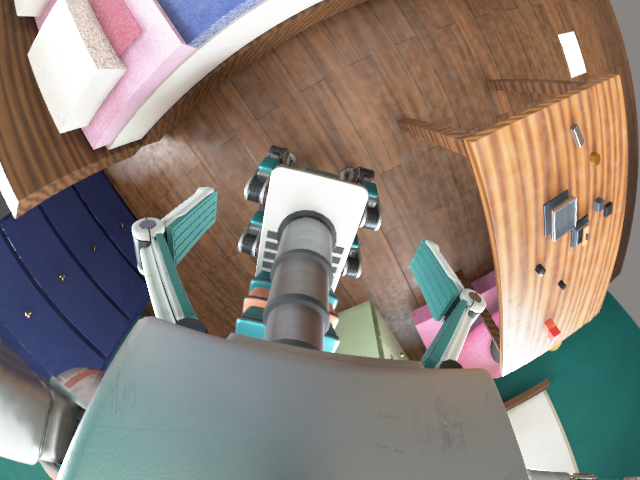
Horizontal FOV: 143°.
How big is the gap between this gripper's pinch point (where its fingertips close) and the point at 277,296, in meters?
0.36

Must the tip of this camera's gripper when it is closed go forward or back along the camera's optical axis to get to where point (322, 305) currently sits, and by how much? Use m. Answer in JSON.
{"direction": "forward", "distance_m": 0.332}

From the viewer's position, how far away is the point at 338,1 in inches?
27.83

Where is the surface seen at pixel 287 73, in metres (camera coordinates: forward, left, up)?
(1.034, 0.154, 0.791)

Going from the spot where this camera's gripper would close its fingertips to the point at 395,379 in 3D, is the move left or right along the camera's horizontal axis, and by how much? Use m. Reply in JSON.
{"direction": "right", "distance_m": 0.017}

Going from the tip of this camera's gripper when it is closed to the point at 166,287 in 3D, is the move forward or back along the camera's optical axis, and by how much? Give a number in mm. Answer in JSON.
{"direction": "back", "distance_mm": 95}

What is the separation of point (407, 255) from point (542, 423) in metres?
2.19

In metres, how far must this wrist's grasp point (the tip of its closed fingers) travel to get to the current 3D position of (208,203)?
0.07

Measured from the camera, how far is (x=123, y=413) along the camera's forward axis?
2.7 centimetres

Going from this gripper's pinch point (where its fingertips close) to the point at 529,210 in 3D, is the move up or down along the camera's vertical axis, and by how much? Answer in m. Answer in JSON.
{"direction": "up", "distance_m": 0.069}

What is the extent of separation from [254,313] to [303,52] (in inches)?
44.69

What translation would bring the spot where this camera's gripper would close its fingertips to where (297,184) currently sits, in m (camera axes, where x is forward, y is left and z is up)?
(0.578, 0.067, 0.158)

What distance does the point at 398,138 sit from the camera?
1.18 metres

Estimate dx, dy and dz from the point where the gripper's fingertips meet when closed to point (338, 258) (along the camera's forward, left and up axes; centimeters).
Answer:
(70.1, -6.4, -7.1)

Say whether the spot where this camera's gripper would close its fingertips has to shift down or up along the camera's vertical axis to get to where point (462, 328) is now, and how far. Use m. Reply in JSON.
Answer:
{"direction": "down", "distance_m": 0.051}

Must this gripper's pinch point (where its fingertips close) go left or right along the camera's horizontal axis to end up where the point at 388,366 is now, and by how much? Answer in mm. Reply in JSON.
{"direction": "right", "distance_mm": 18}

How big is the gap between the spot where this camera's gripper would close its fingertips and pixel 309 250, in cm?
45.0

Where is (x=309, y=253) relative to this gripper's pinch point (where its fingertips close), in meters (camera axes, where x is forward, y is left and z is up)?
(0.438, 0.025, -0.040)

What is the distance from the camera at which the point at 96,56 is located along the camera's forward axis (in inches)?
15.56

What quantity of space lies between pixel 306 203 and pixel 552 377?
2.87 meters
